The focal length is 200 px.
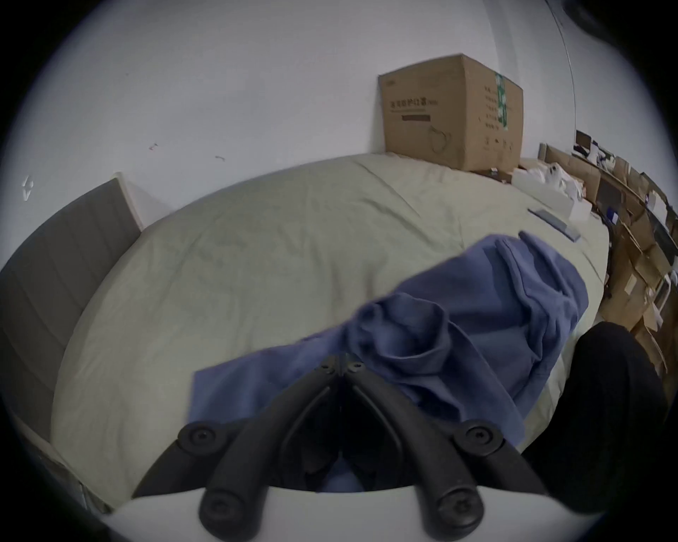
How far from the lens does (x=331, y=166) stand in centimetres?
78.8

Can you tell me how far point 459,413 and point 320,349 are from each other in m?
0.117

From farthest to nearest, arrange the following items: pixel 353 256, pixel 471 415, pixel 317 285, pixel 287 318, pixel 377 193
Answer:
1. pixel 377 193
2. pixel 353 256
3. pixel 317 285
4. pixel 287 318
5. pixel 471 415

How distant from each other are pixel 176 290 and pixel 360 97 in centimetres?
121.3

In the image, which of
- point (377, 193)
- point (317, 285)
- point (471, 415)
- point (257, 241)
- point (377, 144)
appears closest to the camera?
point (471, 415)

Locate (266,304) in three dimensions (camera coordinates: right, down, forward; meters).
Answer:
(-0.085, 0.038, 0.223)

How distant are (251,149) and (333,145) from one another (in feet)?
1.442

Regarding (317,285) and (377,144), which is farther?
(377,144)

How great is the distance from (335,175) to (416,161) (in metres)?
0.391

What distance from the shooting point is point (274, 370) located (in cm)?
14.5

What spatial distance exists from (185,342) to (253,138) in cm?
100.1

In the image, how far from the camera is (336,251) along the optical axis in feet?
0.933

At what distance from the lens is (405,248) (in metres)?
0.270

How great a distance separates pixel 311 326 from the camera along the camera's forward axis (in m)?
0.193

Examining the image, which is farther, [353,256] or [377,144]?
[377,144]

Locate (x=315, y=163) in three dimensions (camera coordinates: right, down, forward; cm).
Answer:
(-12.4, -55.9, 93.0)

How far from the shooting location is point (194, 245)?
388 millimetres

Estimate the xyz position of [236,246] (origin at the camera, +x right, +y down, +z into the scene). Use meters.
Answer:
(-0.192, -0.047, 0.340)

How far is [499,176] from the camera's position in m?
0.588

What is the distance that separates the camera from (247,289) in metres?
0.247

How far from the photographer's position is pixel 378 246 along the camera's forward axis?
281 millimetres

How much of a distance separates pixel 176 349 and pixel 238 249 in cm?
20.3

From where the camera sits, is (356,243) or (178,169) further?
(178,169)
